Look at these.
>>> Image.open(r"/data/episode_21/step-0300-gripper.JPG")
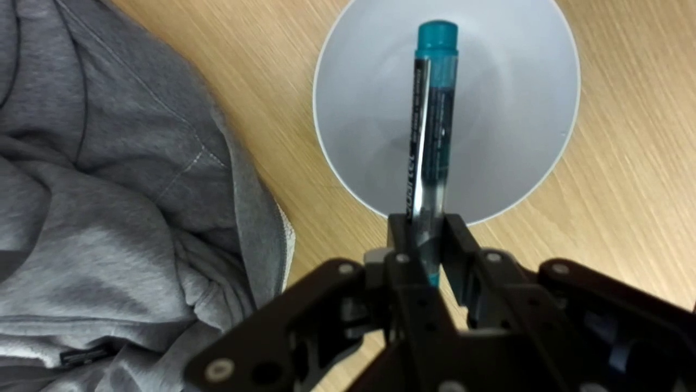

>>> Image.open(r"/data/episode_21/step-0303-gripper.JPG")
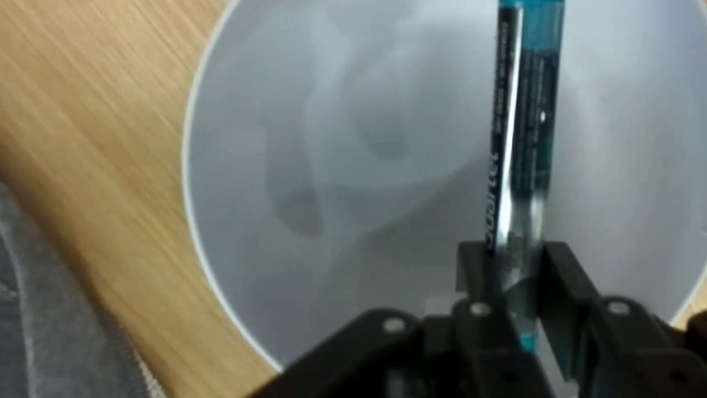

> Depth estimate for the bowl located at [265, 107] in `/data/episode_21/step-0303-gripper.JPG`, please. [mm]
205
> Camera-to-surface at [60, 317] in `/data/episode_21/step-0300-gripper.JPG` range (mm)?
258
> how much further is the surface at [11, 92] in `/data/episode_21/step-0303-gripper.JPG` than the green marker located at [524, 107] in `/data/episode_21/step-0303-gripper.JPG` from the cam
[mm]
91
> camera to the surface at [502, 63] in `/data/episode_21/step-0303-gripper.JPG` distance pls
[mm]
142
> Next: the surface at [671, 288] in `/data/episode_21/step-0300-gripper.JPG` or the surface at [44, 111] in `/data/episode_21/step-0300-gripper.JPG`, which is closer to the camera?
surface at [44, 111] in `/data/episode_21/step-0300-gripper.JPG`
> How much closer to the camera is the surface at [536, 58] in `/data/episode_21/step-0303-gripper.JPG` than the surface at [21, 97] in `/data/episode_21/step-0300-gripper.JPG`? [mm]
129
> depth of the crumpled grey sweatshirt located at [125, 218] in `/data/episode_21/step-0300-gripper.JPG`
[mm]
266
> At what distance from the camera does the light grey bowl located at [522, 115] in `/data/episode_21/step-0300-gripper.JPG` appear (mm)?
289
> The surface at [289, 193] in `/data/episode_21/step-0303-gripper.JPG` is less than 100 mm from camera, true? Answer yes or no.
No.
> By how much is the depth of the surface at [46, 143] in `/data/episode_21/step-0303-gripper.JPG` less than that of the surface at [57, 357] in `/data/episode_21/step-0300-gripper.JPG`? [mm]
73
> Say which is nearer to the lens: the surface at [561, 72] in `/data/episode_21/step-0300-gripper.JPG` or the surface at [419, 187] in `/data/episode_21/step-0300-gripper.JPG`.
surface at [419, 187] in `/data/episode_21/step-0300-gripper.JPG`
